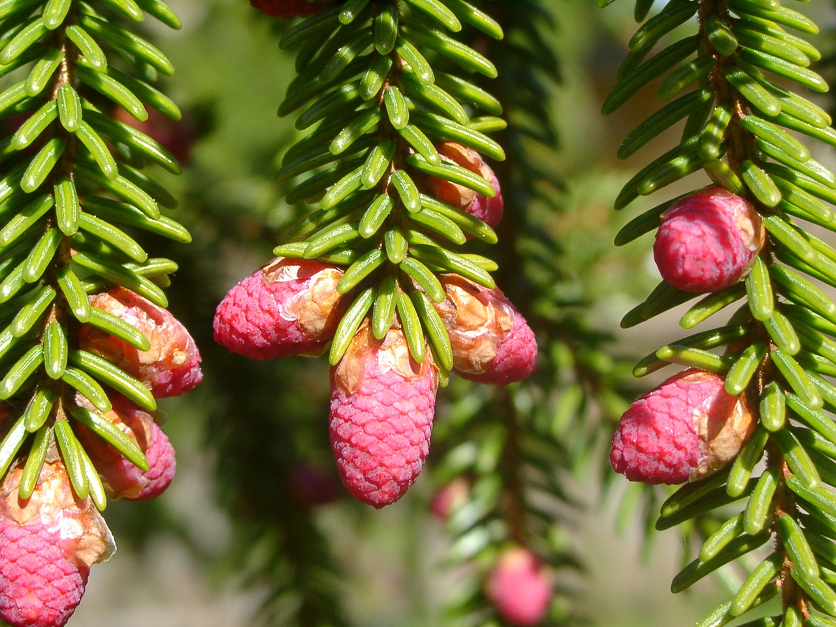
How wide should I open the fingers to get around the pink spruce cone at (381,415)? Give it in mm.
7 millimeters
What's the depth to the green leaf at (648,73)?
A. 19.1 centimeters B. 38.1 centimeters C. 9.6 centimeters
C. 9.6 centimeters
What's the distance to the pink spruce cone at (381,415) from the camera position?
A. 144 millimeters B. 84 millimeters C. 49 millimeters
B. 84 millimeters
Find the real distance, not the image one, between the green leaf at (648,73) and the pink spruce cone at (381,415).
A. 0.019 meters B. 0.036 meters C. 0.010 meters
B. 0.036 meters
